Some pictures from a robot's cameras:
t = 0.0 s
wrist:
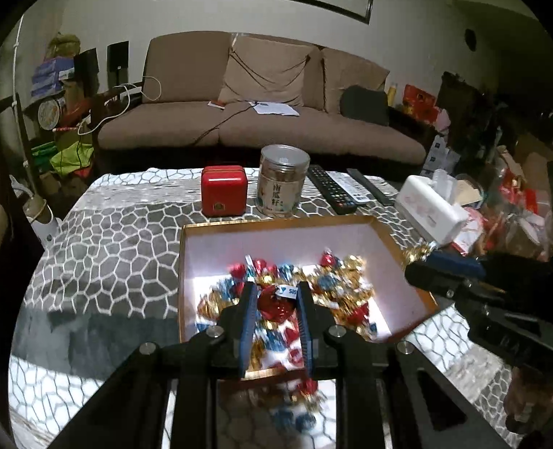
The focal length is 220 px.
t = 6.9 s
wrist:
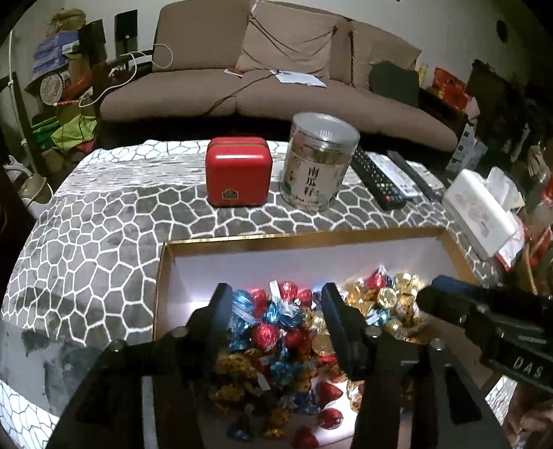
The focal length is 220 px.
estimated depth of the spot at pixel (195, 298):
174 millimeters
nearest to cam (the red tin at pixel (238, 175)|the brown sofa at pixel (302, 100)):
the red tin
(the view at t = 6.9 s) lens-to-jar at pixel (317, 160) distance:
230 millimeters
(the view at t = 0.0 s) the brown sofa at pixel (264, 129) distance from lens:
852 millimeters
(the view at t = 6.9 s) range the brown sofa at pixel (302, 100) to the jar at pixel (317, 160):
617 millimeters
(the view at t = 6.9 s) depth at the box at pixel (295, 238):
142 millimeters
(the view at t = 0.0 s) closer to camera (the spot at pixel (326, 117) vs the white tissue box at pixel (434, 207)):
the white tissue box at pixel (434, 207)
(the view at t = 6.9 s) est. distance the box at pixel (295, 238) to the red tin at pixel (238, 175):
126 millimeters
